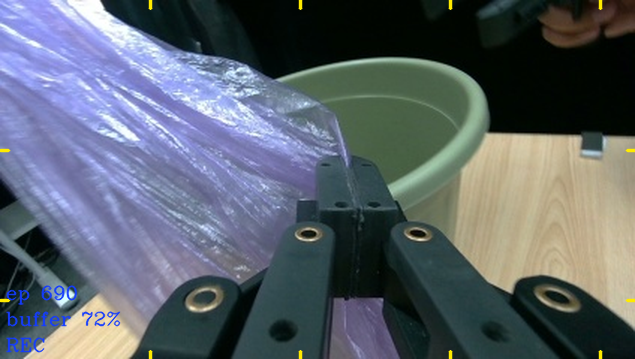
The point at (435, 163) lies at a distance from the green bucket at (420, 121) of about 10 cm.
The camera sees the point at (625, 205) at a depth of 33 cm.
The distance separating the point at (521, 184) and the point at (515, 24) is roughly 25 cm.
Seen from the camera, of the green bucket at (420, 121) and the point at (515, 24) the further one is the green bucket at (420, 121).
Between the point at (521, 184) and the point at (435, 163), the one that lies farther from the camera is the point at (521, 184).
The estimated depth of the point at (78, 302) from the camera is 138 cm.
